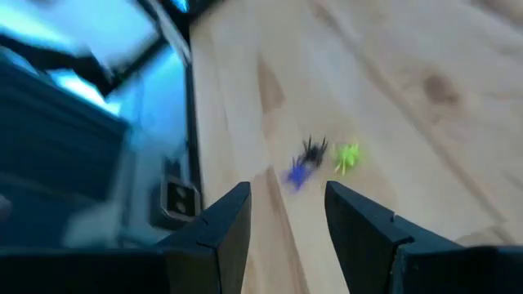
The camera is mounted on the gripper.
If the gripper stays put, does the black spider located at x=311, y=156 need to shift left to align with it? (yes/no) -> Yes.
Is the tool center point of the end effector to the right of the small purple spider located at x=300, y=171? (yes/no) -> No.
